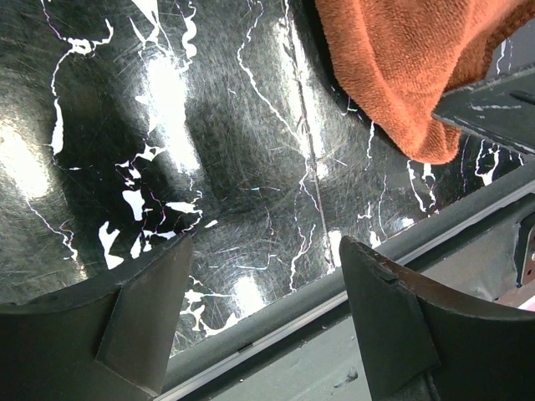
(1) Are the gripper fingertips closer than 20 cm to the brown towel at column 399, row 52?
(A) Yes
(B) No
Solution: A
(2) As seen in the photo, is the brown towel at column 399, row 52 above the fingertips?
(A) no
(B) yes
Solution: B
